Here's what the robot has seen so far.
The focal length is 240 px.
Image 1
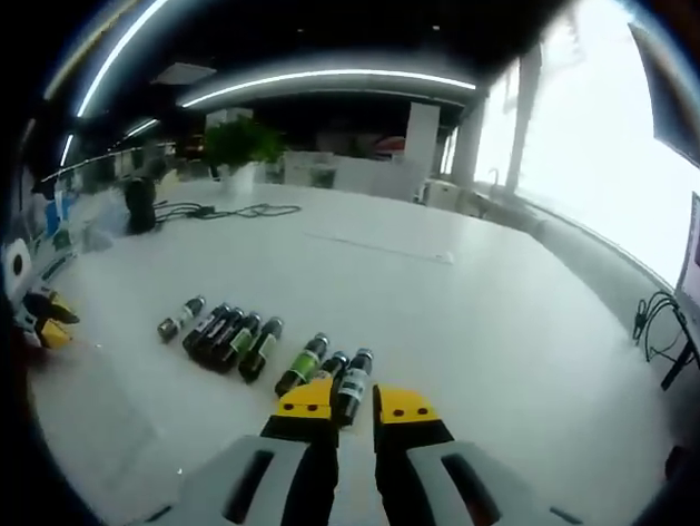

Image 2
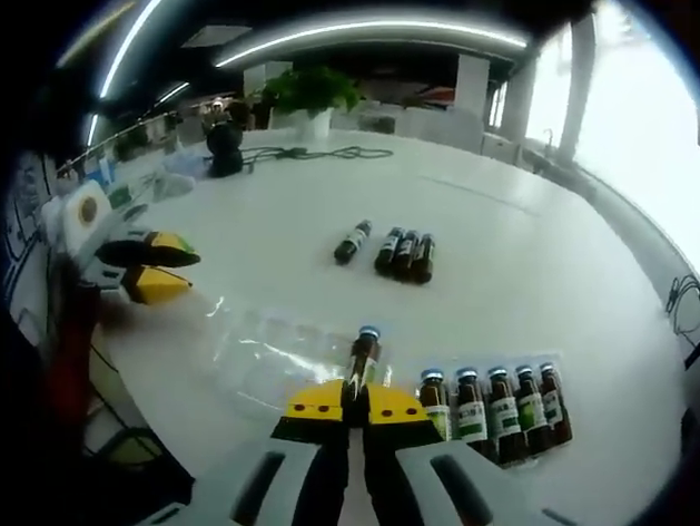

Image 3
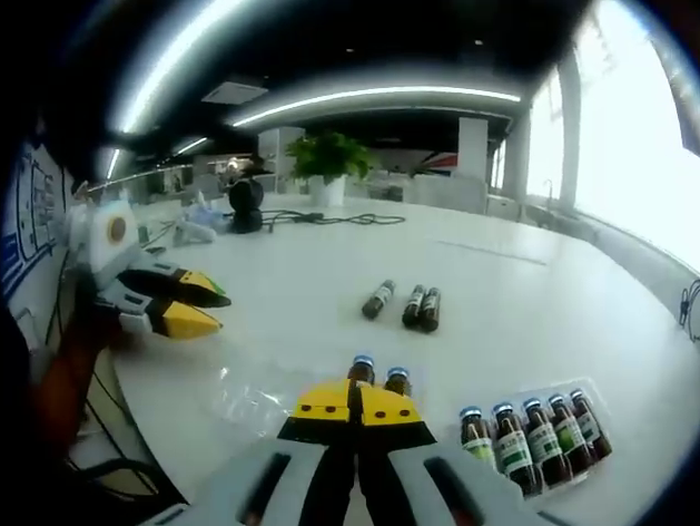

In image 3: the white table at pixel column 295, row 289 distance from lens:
298 mm
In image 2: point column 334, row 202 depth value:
357 mm
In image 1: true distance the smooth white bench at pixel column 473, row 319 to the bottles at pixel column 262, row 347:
249 mm
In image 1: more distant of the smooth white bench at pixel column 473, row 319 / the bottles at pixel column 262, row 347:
the smooth white bench
